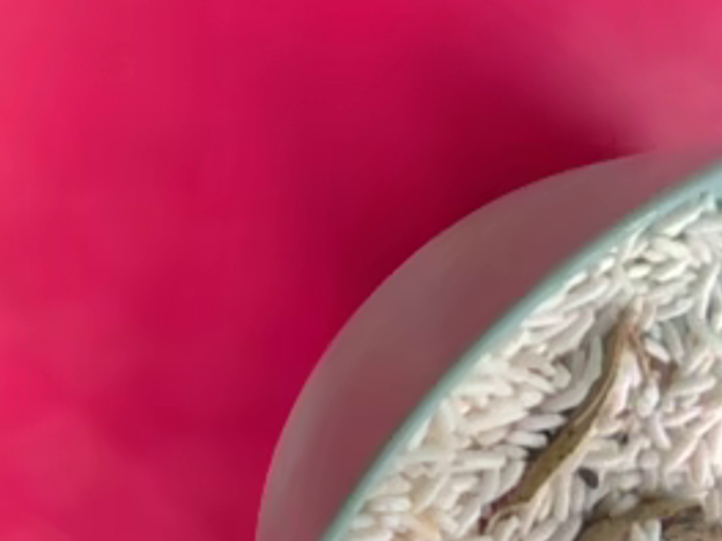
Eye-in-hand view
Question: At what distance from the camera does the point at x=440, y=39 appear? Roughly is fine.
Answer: I'd estimate 12 centimetres.

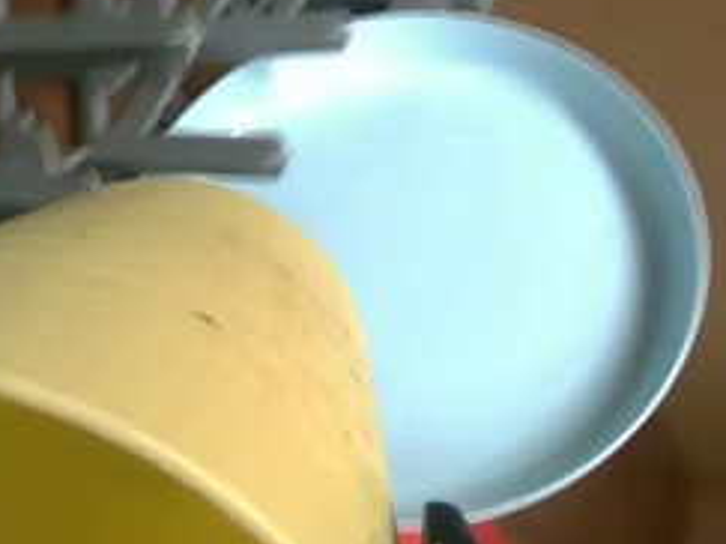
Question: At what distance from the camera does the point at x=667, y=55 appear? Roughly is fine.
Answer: I'd estimate 58 centimetres.

